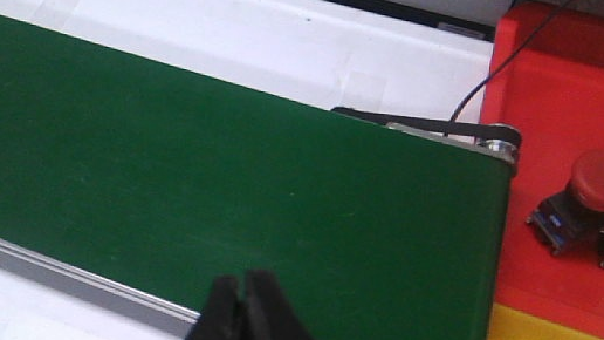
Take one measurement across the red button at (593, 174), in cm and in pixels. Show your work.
Real size ≈ 3.5 cm
Edge pixels: (593, 150), (593, 210)
Apparent size = 210 − 150 = 60 px
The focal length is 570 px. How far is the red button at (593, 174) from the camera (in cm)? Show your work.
Distance = focal length × real size ÷ apparent size = 570 × 3.5 ÷ 60 = 33.2 cm
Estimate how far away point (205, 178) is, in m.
0.340
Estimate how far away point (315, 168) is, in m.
0.342
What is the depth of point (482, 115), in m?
0.406
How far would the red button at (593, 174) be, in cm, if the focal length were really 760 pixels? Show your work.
Distance = focal length × real size ÷ apparent size = 760 × 3.5 ÷ 60 = 44.3 cm
